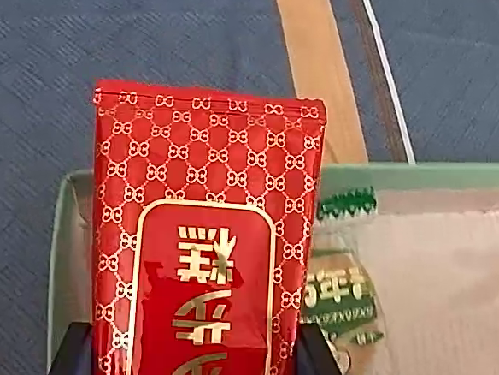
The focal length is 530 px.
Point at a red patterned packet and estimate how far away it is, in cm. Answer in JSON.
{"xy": [202, 207], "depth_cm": 12.1}
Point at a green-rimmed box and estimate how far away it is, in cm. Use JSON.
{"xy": [445, 188], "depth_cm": 17.3}
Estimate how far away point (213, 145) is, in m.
0.125
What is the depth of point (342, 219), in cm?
16.3
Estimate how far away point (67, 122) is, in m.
0.187
